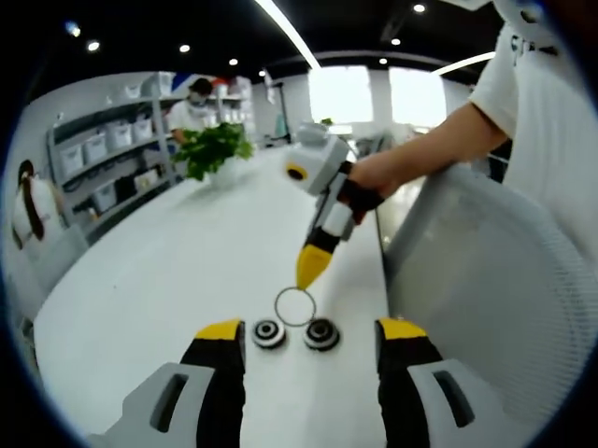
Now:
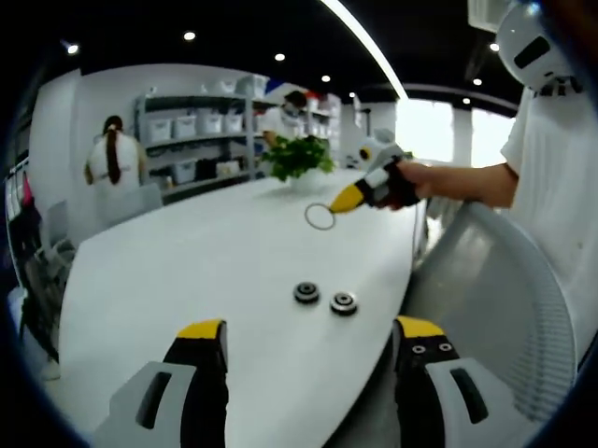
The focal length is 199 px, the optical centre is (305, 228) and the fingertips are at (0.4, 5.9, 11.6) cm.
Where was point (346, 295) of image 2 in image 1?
[321, 325]
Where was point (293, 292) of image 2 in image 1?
[252, 338]
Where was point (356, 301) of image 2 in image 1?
[336, 329]
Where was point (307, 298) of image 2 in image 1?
[272, 342]
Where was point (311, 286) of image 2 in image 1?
[271, 324]
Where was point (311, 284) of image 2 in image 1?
[270, 321]
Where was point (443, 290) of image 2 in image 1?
[427, 279]
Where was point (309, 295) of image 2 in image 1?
[273, 338]
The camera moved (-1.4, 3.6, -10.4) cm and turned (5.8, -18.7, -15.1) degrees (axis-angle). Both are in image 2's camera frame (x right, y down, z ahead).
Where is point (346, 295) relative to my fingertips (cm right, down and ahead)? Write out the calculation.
Same point in image 1: (321, 325)
Lens distortion: small
Corrected for the turn = (321, 325) rotated by (-5.8, 18.7, 15.1) degrees = (360, 369)
Disparity in y = 369 - 295 = 74 px
Pixels from centre = 369 - 228 = 141 px
Depth = (focal length * move down - pixels from centre * move ahead) / disparity = (199 * 3.6 - 141 * (-10.4)) / 74 = (716.4 - (-1466.4)) / 74 = 2182.8 / 74 = 29.5 cm
Right of the camera ≈ 6.5 cm
Down from the camera ≈ 10.5 cm
Offset = (right, down, depth) - fingertips = (6.5, 10.5, 29.5) - (0.4, 5.9, 11.6) = (6.1, 4.6, 17.9) cm
Between the fingers? no
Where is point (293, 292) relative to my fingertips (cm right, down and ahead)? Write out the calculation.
Same point in image 1: (252, 338)
Lens distortion: too large to triangulate
Estimated depth ≈ 30.8 cm
Right of the camera ≈ -1.8 cm
Down from the camera ≈ 10.2 cm
Offset = (right, down, depth) - fingertips = (-1.8, 10.2, 30.8) - (0.4, 5.9, 11.6) = (-2.2, 4.3, 19.2) cm
Between the fingers? no
